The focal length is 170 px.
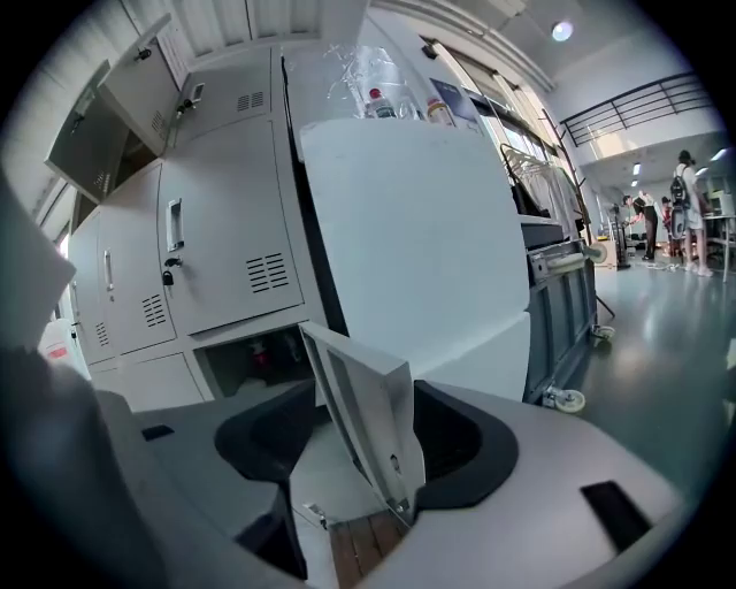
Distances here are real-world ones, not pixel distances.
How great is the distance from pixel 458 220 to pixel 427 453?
1.227 ft

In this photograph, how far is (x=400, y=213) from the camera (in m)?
0.29

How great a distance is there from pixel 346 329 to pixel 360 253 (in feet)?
0.43

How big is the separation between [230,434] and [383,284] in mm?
275

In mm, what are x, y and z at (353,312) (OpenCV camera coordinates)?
(-20, 28, 290)

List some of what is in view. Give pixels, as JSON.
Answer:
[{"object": "open locker door", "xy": [354, 397]}]

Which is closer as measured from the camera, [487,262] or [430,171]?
[430,171]

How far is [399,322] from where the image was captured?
30.8 cm

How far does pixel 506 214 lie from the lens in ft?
1.13

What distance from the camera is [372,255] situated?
0.936 feet

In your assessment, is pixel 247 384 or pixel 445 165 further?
pixel 247 384

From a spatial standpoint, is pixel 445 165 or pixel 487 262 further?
pixel 487 262

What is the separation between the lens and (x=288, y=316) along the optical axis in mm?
304

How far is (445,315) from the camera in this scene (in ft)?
1.08

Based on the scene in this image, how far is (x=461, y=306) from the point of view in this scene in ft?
1.10

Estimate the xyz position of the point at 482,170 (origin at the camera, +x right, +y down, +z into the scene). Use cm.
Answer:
(28.0, -30.0, 31.7)

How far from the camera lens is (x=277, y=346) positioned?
1.999 feet

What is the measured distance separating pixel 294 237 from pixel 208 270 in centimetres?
17.7
